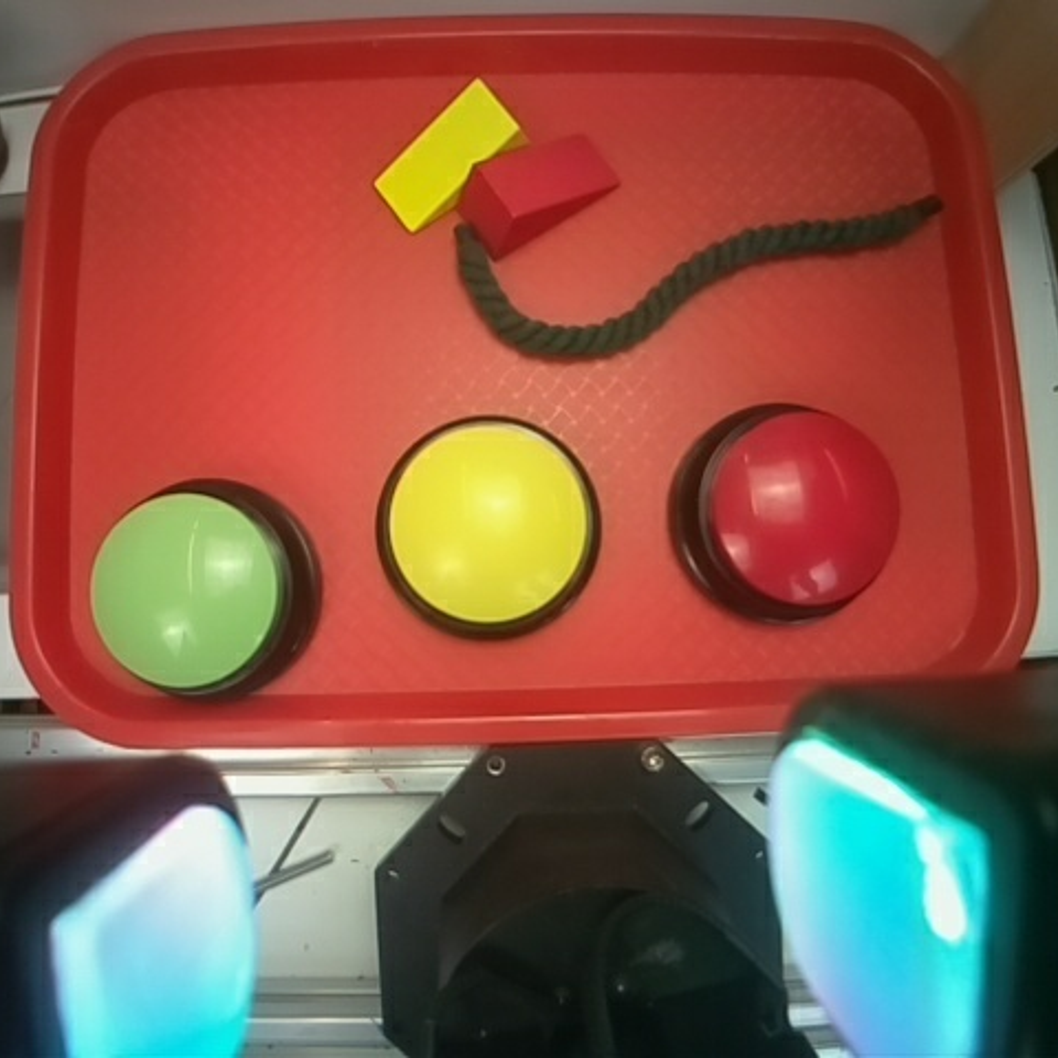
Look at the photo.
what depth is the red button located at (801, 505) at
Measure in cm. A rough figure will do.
~26 cm
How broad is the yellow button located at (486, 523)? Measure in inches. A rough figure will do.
~3 in
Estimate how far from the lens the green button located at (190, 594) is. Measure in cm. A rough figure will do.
~25 cm
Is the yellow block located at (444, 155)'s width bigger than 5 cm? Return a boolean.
False
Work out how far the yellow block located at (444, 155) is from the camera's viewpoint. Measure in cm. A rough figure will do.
~30 cm
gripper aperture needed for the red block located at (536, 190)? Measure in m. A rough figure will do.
~0.03 m
